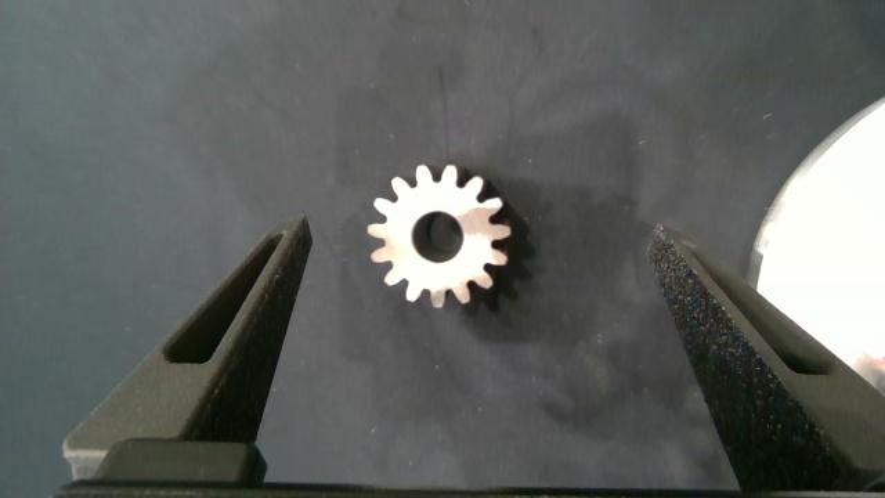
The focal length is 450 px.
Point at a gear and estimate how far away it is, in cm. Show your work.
Location: (440, 199)
Endpoints: (372, 235), (508, 235)
Apparent size = 508 - 372 = 136 px
Physical size ~ 4.0 cm
Distance from the camera = focal length * physical size / apparent size = 450 * 4.0 / 136 = 13.2 cm
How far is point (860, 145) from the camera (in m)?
0.127
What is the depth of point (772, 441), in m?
0.076
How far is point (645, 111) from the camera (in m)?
0.140
